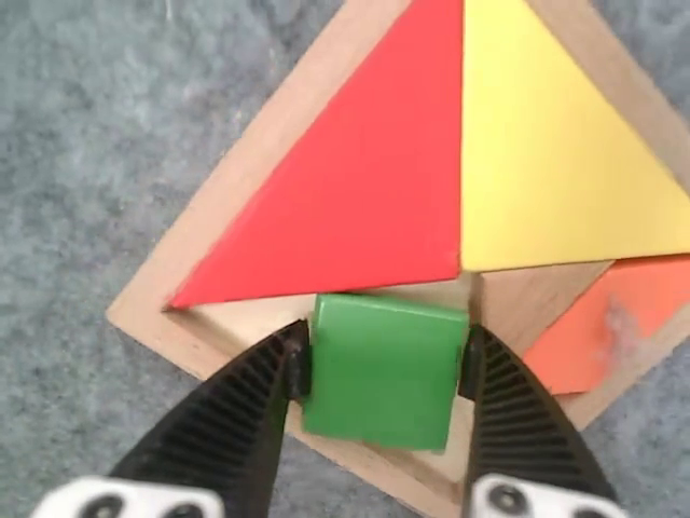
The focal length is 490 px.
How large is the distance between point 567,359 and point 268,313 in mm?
88

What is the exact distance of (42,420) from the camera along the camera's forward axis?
137 mm

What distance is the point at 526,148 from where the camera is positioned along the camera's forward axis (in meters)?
0.12

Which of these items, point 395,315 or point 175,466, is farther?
point 395,315

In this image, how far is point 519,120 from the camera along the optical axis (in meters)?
0.12

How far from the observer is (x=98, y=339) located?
13.1 cm

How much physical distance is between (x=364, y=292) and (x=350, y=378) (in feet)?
0.07

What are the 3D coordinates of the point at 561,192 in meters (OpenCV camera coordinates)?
(0.058, -0.016, 0.128)

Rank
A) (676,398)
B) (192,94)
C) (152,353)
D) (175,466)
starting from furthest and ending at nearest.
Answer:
(676,398) > (152,353) > (192,94) > (175,466)

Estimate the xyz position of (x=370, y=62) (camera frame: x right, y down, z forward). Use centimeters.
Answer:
(0.7, -4.4, 11.2)

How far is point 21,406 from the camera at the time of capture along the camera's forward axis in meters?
0.13

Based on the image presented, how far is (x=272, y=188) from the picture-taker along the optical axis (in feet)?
0.39

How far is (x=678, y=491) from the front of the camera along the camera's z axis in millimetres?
169

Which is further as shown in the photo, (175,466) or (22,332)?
(22,332)

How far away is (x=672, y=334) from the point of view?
145 millimetres

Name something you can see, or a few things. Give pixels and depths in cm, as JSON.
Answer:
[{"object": "green square", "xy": [381, 381], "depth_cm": 13.0}]

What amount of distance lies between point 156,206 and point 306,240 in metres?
0.04

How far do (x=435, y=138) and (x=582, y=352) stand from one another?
78 millimetres
